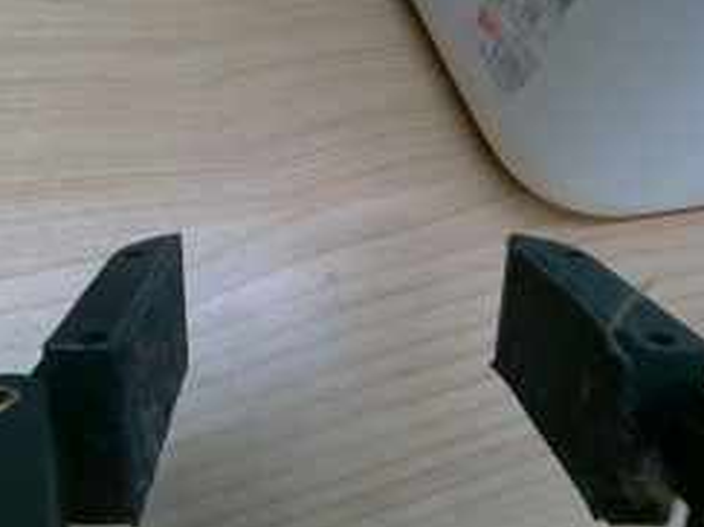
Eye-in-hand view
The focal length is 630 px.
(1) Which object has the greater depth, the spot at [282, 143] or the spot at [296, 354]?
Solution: I think the spot at [282, 143].
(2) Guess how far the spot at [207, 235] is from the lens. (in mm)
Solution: Its depth is about 154 millimeters.
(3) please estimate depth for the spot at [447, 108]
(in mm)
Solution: About 195 millimeters from the camera.
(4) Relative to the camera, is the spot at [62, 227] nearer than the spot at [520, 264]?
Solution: no
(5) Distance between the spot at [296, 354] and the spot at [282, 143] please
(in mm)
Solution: ~62 millimeters
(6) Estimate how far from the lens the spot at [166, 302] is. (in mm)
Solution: It's 89 millimeters away.
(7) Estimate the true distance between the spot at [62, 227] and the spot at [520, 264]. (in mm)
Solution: 107 millimeters or so.
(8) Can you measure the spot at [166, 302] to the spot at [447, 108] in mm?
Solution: About 131 millimeters.
